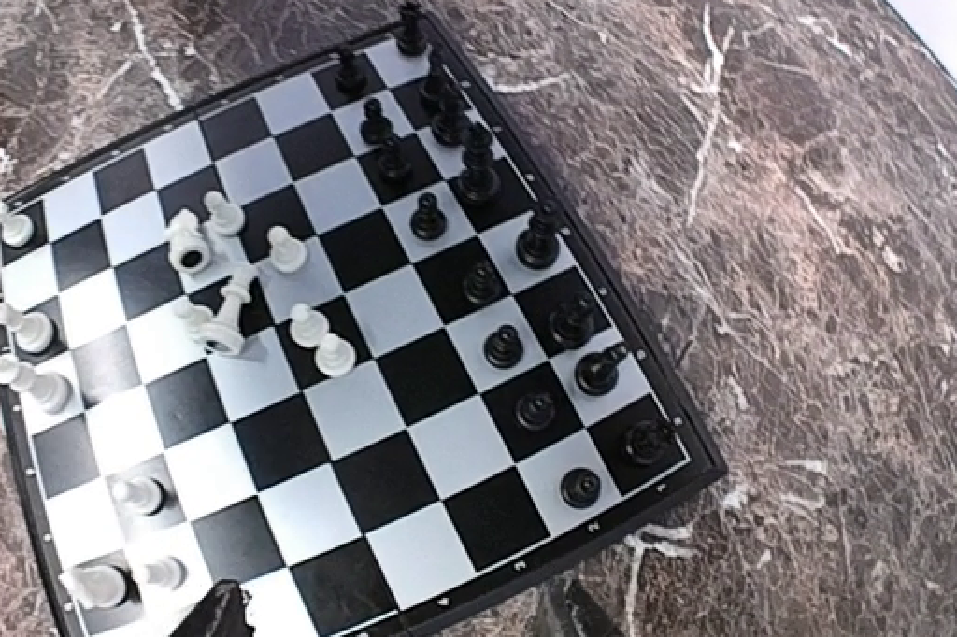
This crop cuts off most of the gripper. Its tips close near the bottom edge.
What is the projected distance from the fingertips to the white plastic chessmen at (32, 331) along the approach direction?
168 millimeters forward.

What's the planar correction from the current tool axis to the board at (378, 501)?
It's 6 millimeters left and 88 millimeters down.

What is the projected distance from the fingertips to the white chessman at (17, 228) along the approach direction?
214 millimeters forward.

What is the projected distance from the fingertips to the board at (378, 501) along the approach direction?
116 millimeters forward.

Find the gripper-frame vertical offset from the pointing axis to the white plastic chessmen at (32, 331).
The gripper should go 46 millimeters down.

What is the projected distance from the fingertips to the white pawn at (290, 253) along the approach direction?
189 millimeters forward.

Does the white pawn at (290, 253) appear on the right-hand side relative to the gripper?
no

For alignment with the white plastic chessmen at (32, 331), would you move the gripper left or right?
Left, as far as I can tell.

